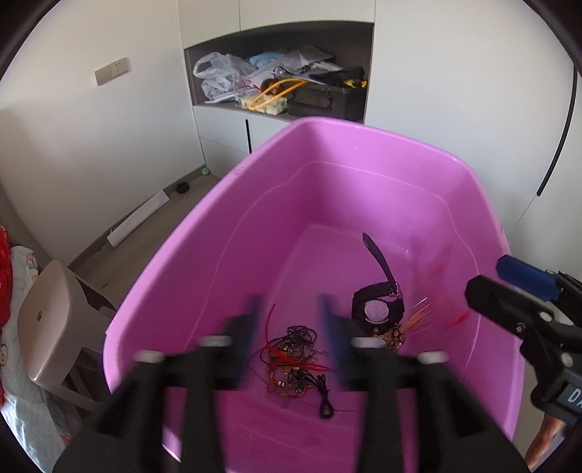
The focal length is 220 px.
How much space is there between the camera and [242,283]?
0.719 ft

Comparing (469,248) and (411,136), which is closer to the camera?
(469,248)

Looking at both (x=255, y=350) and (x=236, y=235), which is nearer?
(x=236, y=235)

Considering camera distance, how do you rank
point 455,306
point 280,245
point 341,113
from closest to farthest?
point 455,306 < point 280,245 < point 341,113

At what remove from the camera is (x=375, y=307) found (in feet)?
0.851

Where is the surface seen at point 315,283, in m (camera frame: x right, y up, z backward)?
(0.035, -0.057, -0.314)

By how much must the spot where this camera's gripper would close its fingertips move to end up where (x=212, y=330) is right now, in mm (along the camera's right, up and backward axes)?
(-70, -44, -50)

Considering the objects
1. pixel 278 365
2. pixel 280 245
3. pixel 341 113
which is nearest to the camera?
pixel 278 365

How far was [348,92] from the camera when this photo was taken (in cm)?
55.0

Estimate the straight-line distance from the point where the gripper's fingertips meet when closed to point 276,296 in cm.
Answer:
17.5

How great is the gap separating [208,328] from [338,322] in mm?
128

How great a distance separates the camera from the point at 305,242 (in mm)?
361

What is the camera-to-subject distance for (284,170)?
0.815ft

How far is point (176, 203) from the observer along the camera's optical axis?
3.944 feet

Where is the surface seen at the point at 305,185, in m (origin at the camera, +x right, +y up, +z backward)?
(0.021, 0.083, -0.312)

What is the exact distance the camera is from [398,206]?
0.304 m

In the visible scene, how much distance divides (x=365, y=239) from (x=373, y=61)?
48.7 centimetres

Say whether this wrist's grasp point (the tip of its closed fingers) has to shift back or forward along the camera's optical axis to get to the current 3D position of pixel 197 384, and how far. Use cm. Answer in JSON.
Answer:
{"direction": "back", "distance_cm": 7.6}

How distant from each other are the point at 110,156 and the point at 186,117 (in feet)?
1.592

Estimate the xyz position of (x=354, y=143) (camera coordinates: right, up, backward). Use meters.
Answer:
(0.084, 0.133, -0.268)

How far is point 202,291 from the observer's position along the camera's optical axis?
15.9 centimetres

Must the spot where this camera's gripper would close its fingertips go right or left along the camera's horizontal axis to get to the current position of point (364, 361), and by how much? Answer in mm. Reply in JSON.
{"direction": "right", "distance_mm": 27}

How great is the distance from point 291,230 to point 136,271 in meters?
0.980

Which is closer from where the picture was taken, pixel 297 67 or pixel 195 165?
pixel 297 67

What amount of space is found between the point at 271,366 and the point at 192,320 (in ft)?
0.443

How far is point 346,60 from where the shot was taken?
0.803 meters

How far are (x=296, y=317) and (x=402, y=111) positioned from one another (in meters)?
0.516
